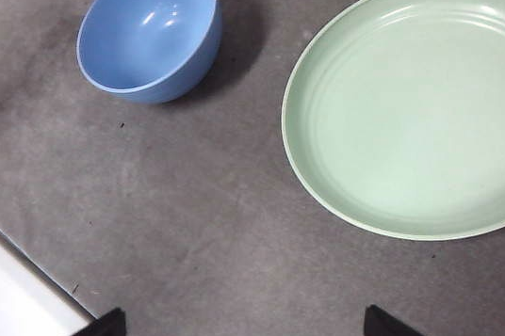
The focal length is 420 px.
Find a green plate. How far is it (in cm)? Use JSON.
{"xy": [417, 111], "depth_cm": 30.9}
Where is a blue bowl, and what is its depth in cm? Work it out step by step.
Position in the image: (148, 42)
Endpoints: (76, 48), (218, 48)
Size in pixels = 218 − 76 = 142 px
Physical size ≈ 12.8 cm
Depth = focal length × physical size / size in pixels = 420 × 12.8 / 142 = 37.9 cm
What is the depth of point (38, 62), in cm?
47.8
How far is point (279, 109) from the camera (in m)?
0.35
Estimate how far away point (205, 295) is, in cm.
32.6
